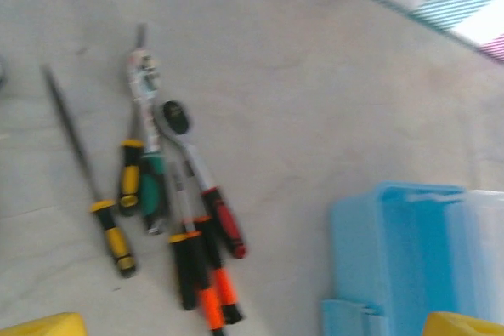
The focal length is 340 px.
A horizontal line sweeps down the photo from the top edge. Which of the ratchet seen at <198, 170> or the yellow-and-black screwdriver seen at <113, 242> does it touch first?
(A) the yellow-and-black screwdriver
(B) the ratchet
(B) the ratchet
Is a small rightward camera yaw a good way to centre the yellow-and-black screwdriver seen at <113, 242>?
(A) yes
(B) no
(B) no
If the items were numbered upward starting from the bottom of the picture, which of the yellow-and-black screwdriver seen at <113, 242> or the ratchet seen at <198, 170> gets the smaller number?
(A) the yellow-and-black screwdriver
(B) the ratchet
(A) the yellow-and-black screwdriver
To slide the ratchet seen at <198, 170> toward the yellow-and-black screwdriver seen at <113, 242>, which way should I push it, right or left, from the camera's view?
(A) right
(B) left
(B) left
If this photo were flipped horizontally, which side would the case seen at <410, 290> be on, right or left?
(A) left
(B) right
(A) left
